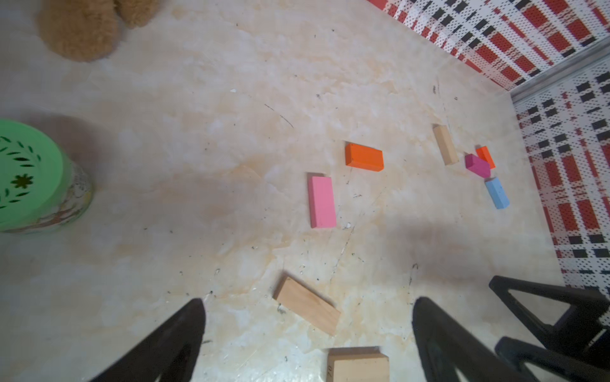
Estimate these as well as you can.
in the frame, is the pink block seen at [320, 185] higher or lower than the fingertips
higher
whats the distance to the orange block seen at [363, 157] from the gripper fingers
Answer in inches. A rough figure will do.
10 inches
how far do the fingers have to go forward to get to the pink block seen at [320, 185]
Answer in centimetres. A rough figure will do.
18 centimetres
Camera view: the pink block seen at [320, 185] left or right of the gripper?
right
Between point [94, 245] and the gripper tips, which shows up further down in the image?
the gripper tips
